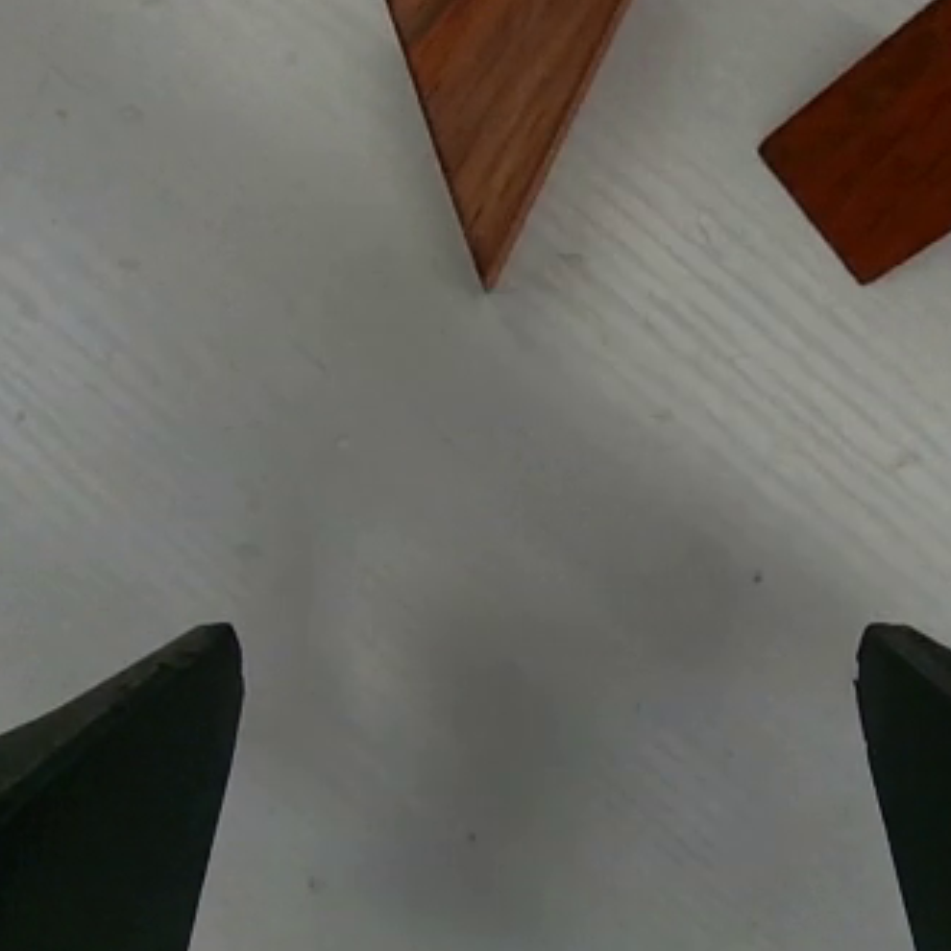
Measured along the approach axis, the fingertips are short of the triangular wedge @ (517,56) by 6 centimetres.
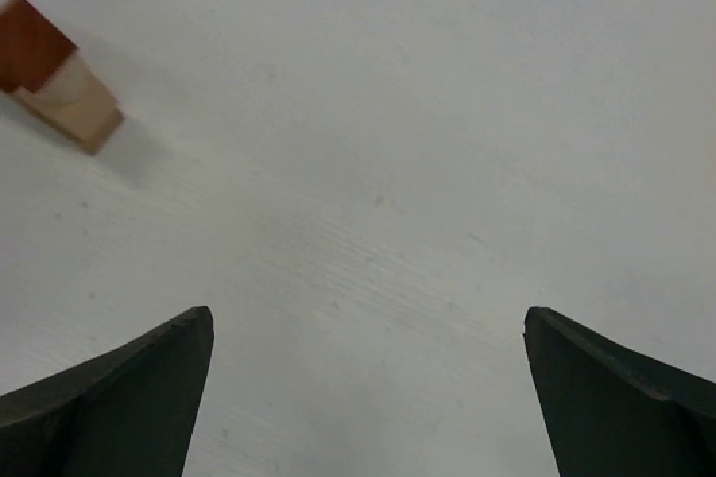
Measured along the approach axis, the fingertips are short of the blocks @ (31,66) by 13 centimetres.
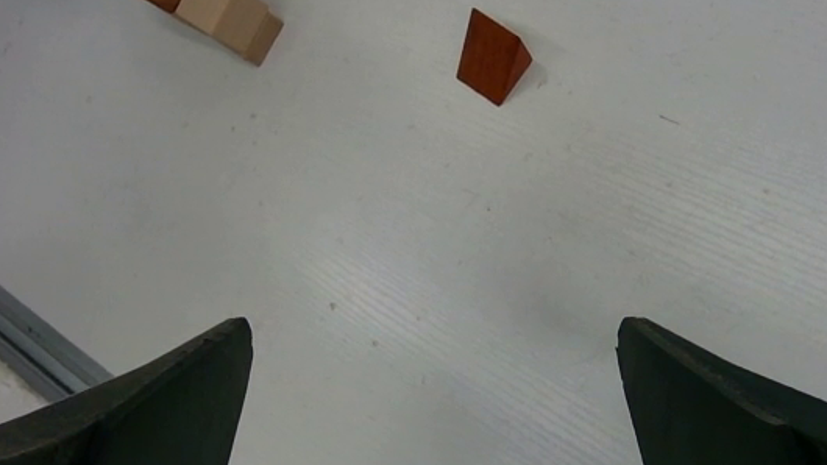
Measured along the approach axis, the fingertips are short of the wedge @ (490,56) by 17 centimetres.
